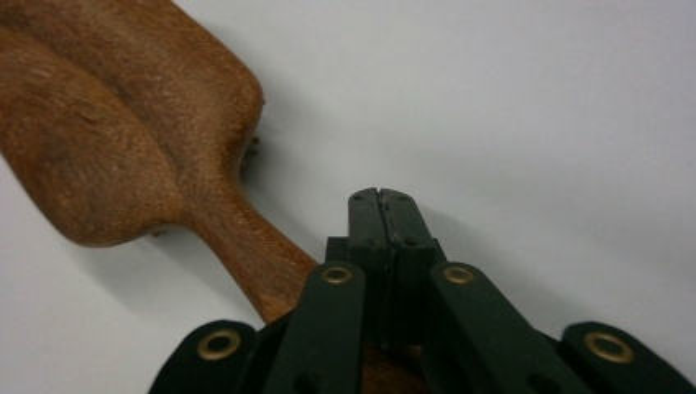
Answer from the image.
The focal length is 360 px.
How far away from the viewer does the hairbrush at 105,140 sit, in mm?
Its depth is about 101mm.
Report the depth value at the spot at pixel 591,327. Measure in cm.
Looks like 6.1cm.
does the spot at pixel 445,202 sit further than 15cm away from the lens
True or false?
false
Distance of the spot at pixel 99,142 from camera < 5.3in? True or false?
true
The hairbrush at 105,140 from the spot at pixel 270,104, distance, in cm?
Straight line: 7.0cm.
